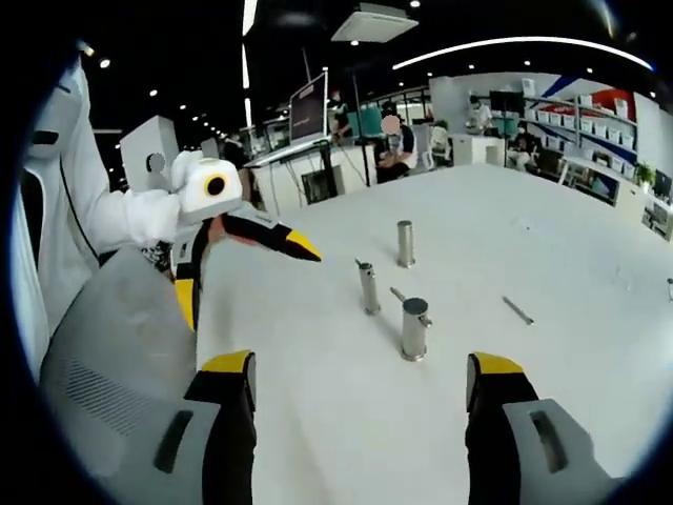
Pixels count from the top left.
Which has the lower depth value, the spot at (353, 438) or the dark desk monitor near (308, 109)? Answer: The spot at (353, 438) is closer.
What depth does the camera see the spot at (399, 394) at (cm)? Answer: Its depth is about 16.0 cm.
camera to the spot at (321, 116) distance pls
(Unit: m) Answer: 0.634 m from the camera.
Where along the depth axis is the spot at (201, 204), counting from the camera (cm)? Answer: About 20.2 cm.
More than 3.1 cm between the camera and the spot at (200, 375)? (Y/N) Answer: Y.
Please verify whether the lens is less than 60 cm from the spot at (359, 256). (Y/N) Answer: Y.
